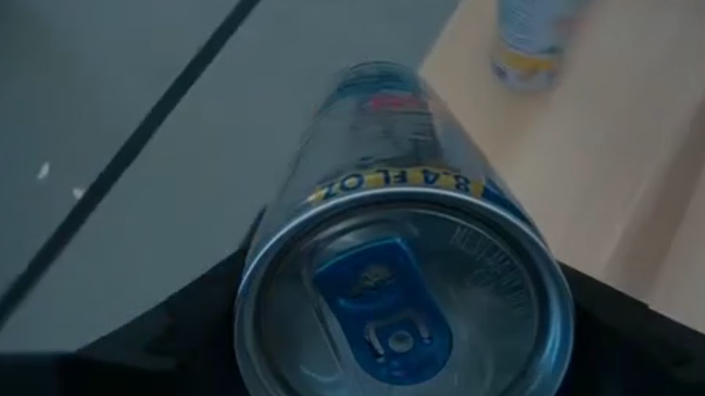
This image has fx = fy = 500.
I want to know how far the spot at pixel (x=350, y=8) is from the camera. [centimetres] It's about 170.0 centimetres away.
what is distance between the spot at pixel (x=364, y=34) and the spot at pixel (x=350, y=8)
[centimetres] It comes to 13.0 centimetres.
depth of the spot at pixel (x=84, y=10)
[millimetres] Somewhere near 1919 millimetres.
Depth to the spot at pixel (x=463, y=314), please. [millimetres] It's 76 millimetres away.
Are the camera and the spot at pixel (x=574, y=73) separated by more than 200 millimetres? Yes.
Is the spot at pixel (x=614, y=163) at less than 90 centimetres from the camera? Yes.
